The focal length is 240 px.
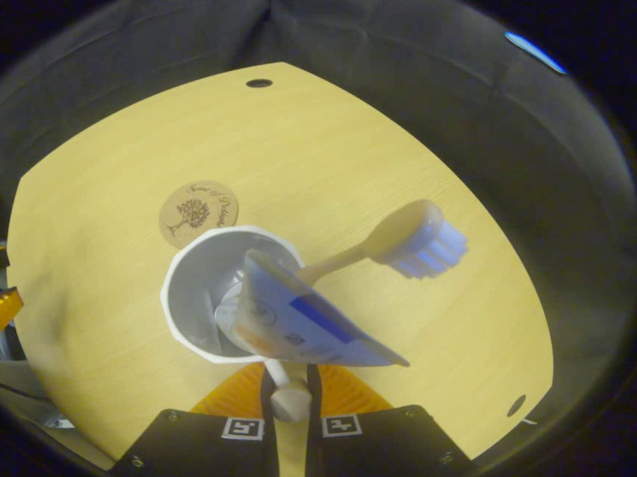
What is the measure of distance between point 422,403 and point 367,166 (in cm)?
33.4

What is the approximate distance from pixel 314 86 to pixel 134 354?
0.572m

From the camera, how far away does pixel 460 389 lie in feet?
0.611

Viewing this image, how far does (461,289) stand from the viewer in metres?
0.241

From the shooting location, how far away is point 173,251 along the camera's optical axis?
0.210 metres

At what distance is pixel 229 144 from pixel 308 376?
31.3cm

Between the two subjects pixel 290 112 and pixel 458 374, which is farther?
pixel 290 112

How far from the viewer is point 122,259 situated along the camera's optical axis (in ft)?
0.636

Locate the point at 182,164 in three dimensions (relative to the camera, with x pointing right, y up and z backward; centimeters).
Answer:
(-17.4, 11.4, -25.9)

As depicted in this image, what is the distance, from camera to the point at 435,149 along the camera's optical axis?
373 millimetres

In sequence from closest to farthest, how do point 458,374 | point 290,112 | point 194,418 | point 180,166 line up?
point 194,418 < point 458,374 < point 180,166 < point 290,112

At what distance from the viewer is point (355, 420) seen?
6.2cm

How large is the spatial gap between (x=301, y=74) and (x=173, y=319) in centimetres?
58.2

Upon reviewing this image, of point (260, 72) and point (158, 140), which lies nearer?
point (158, 140)

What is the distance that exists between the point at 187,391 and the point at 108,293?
147mm

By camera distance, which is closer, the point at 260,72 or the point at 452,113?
the point at 452,113

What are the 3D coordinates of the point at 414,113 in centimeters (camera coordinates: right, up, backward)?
(19.0, 26.8, -36.7)

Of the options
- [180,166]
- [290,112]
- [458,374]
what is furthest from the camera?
[290,112]

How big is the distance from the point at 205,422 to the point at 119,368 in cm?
20.0

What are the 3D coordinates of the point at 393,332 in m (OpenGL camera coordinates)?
(0.078, -0.104, -0.211)

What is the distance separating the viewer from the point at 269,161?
27.9cm

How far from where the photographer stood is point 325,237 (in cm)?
24.4

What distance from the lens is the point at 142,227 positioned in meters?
0.214
